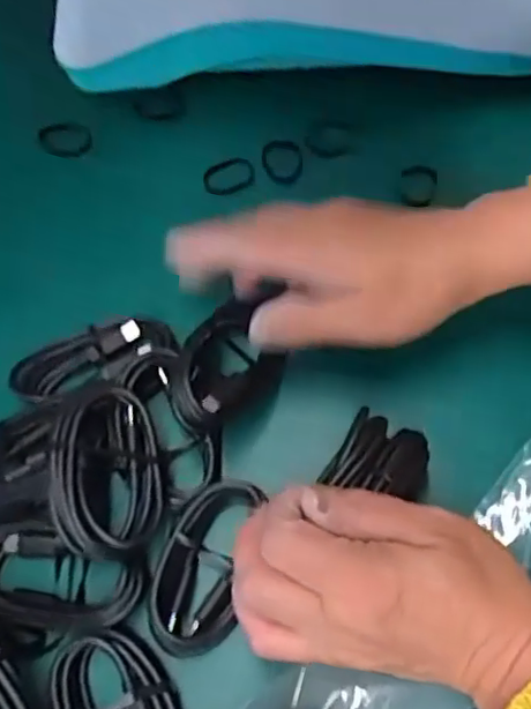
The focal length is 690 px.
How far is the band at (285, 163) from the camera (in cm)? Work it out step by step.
Opposite edges: (282, 140), (282, 185)
Actual size ≈ 2.6 cm
Size in pixels = 185 − 140 = 45 px
Distance from the camera = focal length × actual size ÷ size in pixels = 690 × 2.6 ÷ 45 = 39.9 cm
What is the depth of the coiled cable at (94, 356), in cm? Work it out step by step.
Opposite edges: (9, 387), (167, 325)
Actual size ≈ 8.1 cm
Size in pixels = √((167 − 9)² + (387 − 325)²) = 170 px
Distance from the camera = focal length × actual size ÷ size in pixels = 690 × 8.1 ÷ 170 = 32.9 cm
